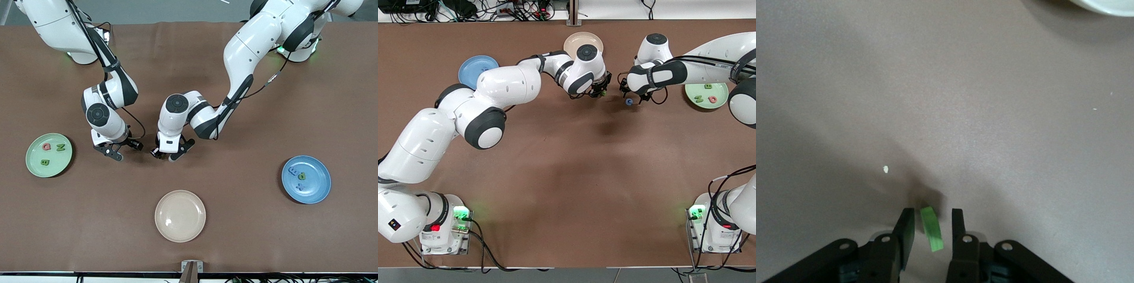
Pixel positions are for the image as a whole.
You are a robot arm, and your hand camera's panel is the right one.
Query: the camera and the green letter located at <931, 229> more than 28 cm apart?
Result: No.
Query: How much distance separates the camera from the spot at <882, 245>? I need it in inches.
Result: Approx. 4.4 in.
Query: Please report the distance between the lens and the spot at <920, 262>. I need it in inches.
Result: Approx. 6.8 in.
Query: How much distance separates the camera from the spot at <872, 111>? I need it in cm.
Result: Approx. 14.1 cm.
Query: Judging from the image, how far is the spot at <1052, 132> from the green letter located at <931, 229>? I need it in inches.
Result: Approx. 4.7 in.
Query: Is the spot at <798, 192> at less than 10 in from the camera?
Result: Yes.
